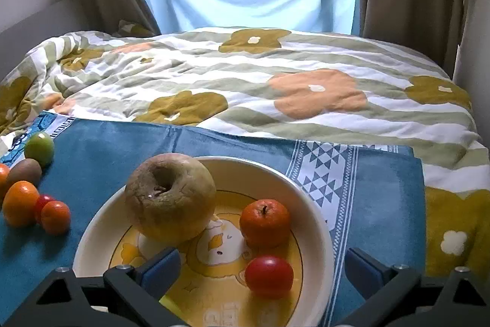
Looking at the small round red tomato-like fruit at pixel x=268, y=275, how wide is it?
3.4 centimetres
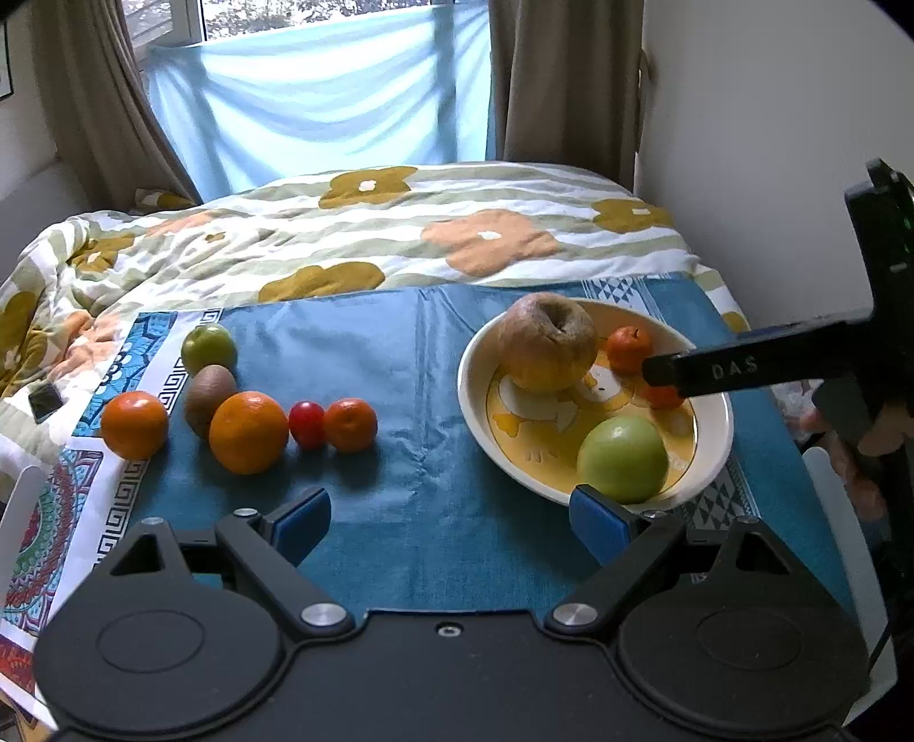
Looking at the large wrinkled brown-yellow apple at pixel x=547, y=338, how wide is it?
7.0 centimetres
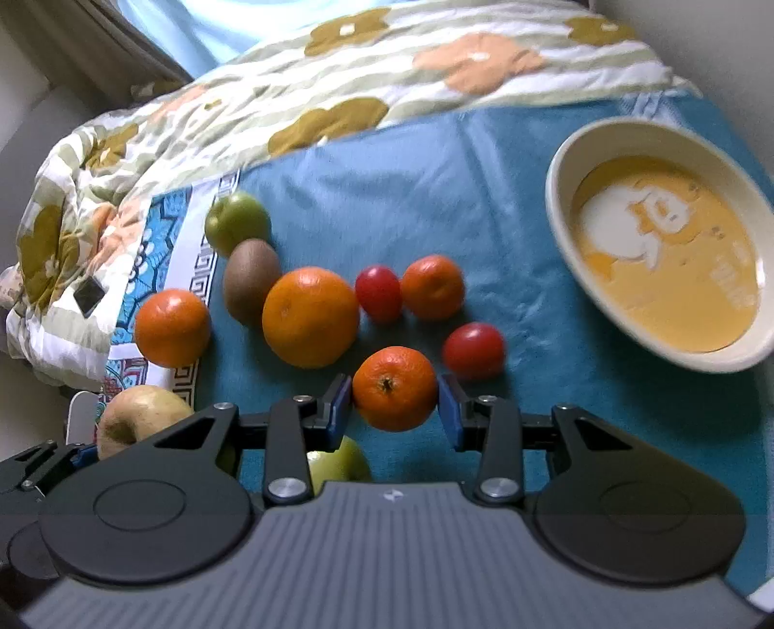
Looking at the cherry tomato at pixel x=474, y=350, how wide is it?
3.4 centimetres
